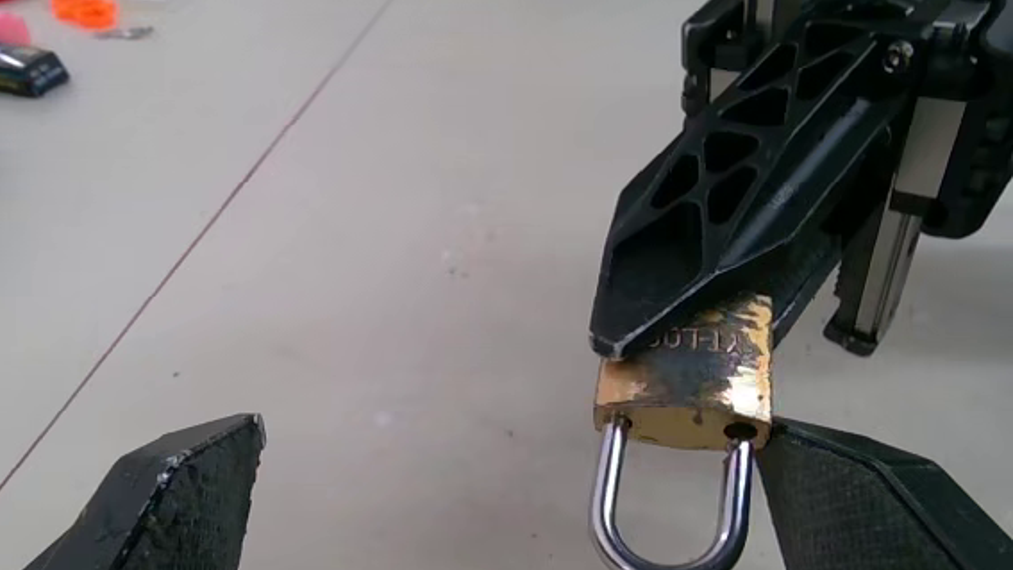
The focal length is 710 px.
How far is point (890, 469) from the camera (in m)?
0.07
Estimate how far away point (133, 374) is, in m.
0.23
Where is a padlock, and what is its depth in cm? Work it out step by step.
Pixel: (694, 392)
Endpoints: (603, 438), (764, 444)
Apparent size = sqrt((764 - 603)^2 + (444 - 438)^2) = 161 px
True size ≈ 2.3 cm
Distance = focal length * true size / apparent size = 710 * 2.3 / 161 = 10.1 cm
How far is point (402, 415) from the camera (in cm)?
22.1
